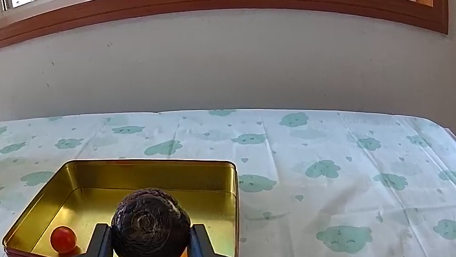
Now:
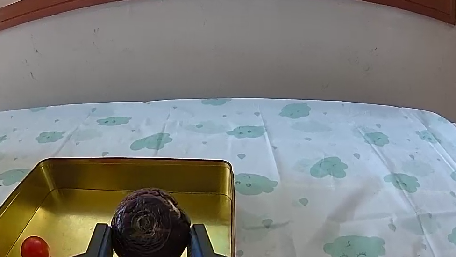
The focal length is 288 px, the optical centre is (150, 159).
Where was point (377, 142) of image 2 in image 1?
[369, 146]
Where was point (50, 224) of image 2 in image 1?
[73, 219]
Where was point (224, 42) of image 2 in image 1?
[228, 57]
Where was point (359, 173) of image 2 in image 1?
[350, 174]
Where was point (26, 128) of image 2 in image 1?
[45, 135]
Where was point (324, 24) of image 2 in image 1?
[322, 38]
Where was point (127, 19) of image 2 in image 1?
[139, 35]
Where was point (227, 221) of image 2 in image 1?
[232, 215]
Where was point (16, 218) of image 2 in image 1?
[43, 213]
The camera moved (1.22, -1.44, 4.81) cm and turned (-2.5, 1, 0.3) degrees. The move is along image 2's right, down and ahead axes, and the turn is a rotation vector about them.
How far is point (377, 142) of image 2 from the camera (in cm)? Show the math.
Match in image 1: (369, 146)
Lens distortion: too large to triangulate
Depth ≈ 36.8 cm
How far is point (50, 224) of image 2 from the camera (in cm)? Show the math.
Match in image 1: (73, 219)
Lens distortion: too large to triangulate
Depth ≈ 32.3 cm
